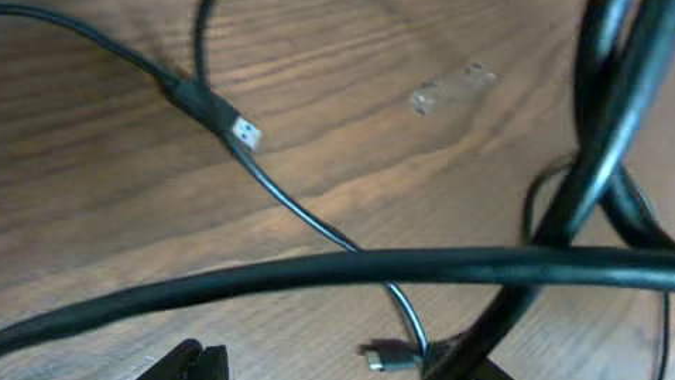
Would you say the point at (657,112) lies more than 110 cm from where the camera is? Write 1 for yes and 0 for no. 0
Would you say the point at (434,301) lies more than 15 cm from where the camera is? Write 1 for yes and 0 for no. 1
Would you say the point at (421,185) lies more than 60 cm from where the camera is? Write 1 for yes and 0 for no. 0
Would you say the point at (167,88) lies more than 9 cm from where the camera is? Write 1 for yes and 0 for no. 1
